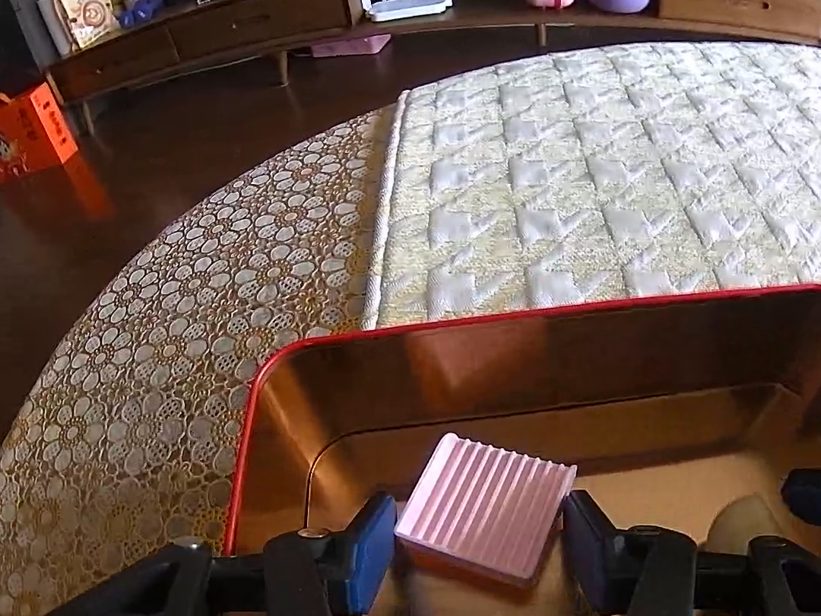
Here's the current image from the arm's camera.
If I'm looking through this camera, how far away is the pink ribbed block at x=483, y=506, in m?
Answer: roughly 0.16 meters
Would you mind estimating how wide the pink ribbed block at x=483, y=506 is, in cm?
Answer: roughly 4 centimeters
